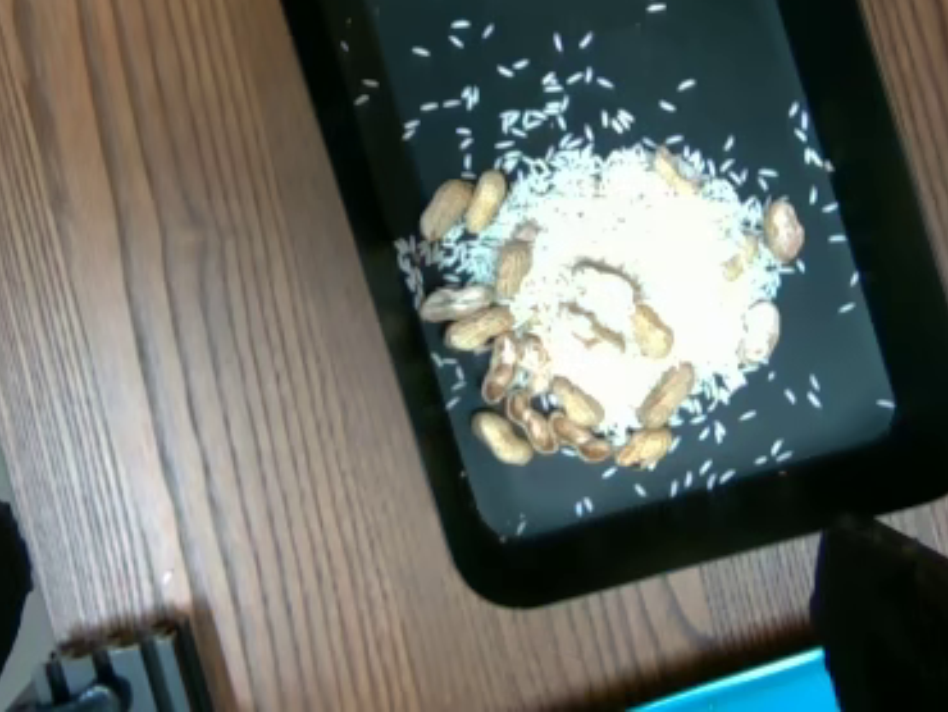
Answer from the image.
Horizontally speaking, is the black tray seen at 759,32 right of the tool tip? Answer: Yes.
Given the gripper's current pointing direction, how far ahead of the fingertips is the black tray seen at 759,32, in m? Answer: Looks like 0.251 metres.
